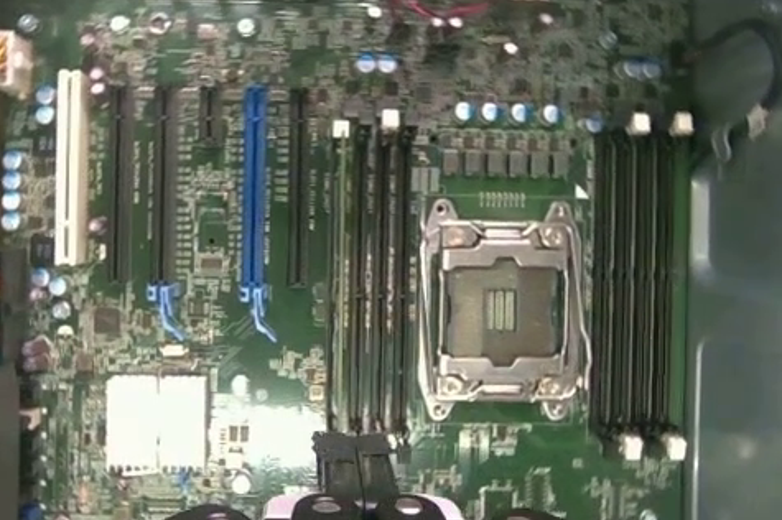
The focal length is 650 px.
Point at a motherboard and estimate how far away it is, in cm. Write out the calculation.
Pixel: (343, 214)
Opposite edges: (31, 278), (683, 264)
Size in the image = sqrt((683 - 31)^2 + (278 - 264)^2) = 652 px
True size: about 30.5 cm
Distance from the camera = focal length * true size / size in the image = 650 * 30.5 / 652 = 30.4 cm
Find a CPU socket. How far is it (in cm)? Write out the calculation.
Pixel: (504, 338)
Opposite edges: (503, 222), (503, 400)
Size in the image = 400 - 222 = 178 px
True size: about 8.3 cm
Distance from the camera = focal length * true size / size in the image = 650 * 8.3 / 178 = 30.3 cm
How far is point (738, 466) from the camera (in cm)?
27.4
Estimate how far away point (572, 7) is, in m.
0.308
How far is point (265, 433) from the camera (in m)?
0.301
